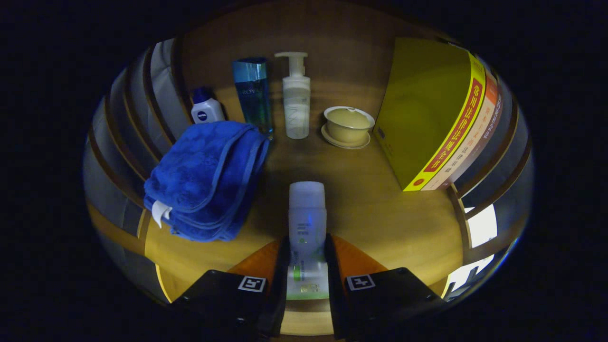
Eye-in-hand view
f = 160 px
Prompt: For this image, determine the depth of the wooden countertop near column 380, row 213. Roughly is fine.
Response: 8 inches.

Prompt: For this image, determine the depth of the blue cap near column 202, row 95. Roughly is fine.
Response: 8 inches.

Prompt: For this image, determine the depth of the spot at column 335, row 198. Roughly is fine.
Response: 8 inches.

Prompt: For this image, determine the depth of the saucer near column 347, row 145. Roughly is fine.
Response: 10 inches.

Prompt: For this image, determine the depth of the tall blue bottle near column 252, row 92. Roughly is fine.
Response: 8 inches.

